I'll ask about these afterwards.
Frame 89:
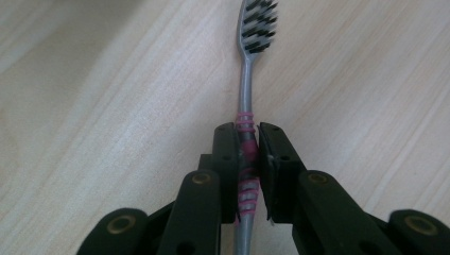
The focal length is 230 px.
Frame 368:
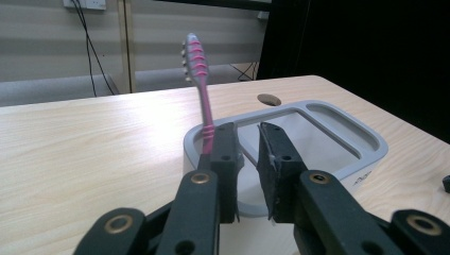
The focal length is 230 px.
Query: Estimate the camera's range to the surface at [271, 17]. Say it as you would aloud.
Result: One hundred twenty-six centimetres
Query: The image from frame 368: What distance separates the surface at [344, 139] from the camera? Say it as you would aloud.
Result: Seventeen centimetres
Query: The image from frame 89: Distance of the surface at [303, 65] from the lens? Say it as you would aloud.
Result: Twelve centimetres
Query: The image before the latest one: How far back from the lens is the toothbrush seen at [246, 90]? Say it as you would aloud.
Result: Eleven centimetres
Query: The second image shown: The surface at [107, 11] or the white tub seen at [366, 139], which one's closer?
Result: The white tub seen at [366, 139]
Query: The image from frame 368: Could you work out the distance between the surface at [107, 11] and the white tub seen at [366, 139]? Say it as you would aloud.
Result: One hundred thirty centimetres
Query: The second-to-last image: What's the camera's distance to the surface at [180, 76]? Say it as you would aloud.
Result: Eleven centimetres
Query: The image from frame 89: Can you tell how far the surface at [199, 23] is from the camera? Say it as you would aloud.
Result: Eleven centimetres
